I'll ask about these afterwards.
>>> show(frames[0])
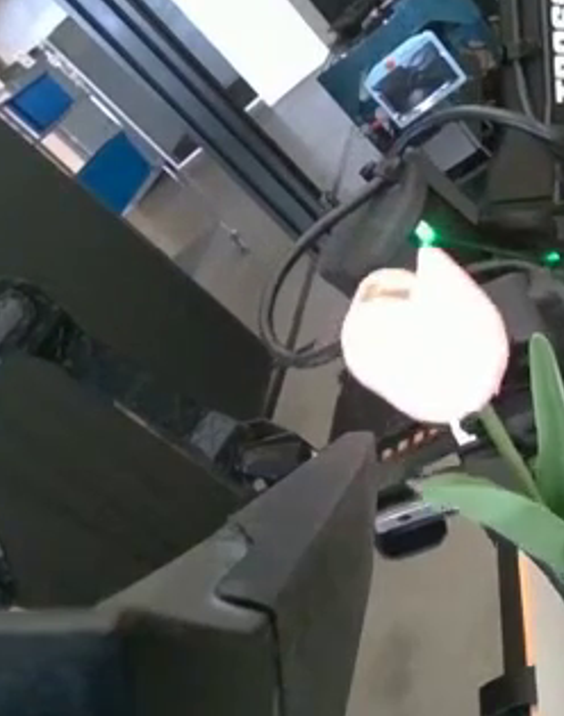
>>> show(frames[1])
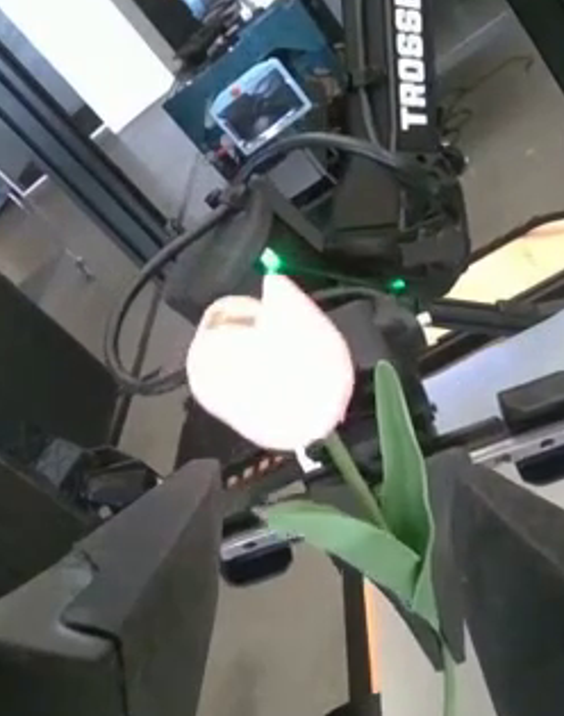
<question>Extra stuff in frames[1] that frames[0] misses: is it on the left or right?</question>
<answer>right</answer>
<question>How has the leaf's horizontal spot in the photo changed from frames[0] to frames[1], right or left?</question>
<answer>left</answer>
